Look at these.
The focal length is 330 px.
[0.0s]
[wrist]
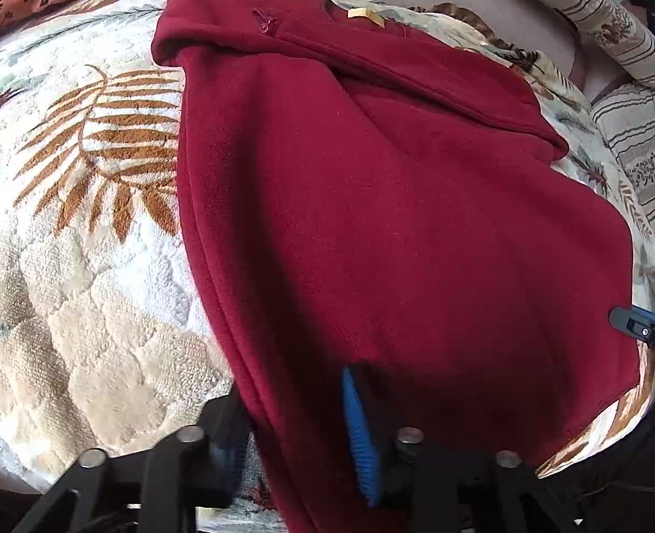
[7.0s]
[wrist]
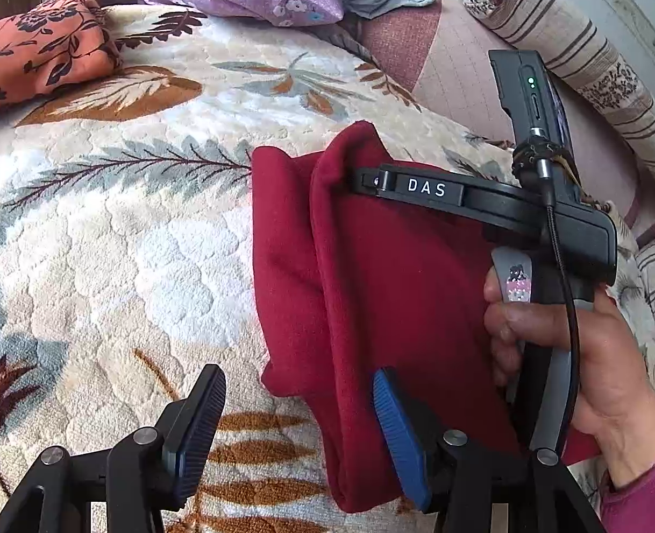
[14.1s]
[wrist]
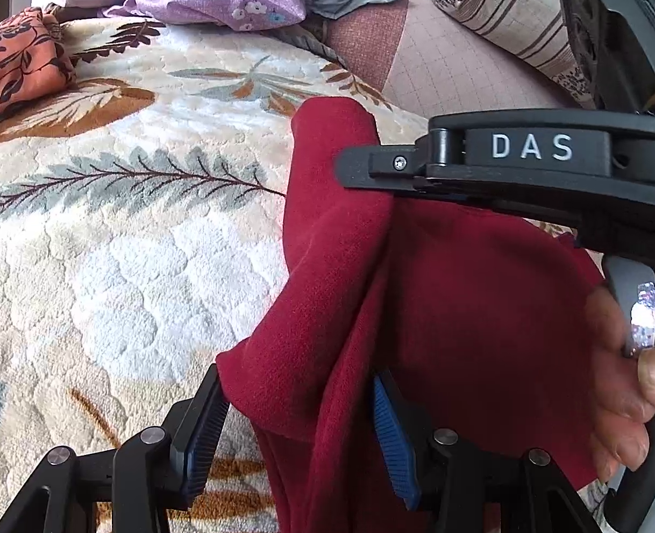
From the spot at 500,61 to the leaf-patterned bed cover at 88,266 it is 62.0 cm.
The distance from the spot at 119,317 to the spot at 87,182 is 9.9 cm.
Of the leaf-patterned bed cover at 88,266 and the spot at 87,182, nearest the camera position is the leaf-patterned bed cover at 88,266.
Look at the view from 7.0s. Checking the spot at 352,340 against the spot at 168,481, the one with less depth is the spot at 168,481.
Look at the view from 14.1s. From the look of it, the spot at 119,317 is 12.3 cm from the camera.
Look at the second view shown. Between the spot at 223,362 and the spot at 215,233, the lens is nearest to the spot at 223,362.
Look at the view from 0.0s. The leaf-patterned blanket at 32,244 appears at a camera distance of 10.4 cm.
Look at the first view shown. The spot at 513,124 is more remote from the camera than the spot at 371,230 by 13.7 cm.
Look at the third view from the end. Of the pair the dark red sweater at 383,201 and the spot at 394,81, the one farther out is the spot at 394,81.
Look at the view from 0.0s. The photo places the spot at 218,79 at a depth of 17.2 cm.
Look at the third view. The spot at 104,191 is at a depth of 16.0 cm.
